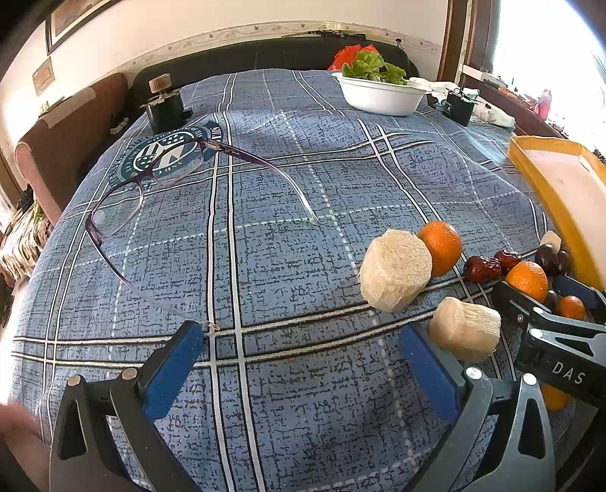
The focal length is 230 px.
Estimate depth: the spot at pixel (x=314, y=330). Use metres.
0.113 m
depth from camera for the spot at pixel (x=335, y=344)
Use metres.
0.108 m
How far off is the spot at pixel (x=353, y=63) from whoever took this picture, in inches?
9.1 in
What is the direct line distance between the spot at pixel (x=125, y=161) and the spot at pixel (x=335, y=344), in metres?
0.314 m
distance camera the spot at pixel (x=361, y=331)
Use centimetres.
11.2 cm
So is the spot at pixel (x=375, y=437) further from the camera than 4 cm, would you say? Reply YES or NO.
YES
